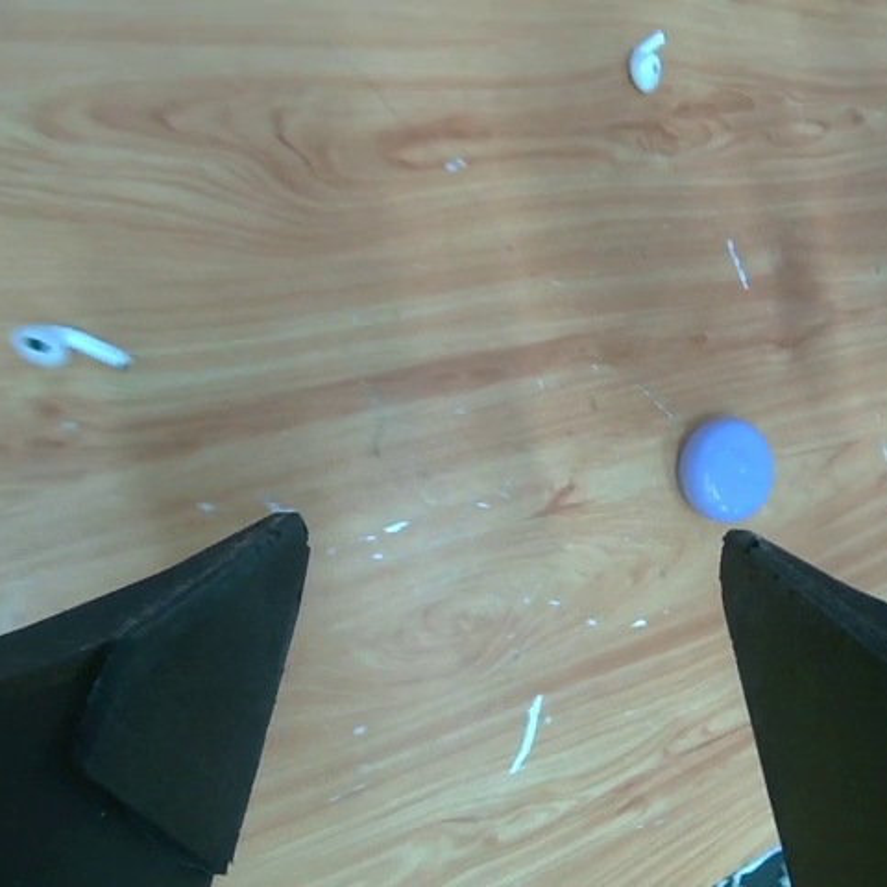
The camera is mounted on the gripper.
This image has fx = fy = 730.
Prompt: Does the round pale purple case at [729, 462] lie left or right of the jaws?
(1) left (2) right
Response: 2

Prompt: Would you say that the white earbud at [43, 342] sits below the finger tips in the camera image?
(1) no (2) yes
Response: 1

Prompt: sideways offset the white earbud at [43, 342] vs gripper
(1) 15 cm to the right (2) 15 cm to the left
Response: 2

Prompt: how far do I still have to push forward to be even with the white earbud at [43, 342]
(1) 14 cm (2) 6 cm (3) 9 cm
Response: 3

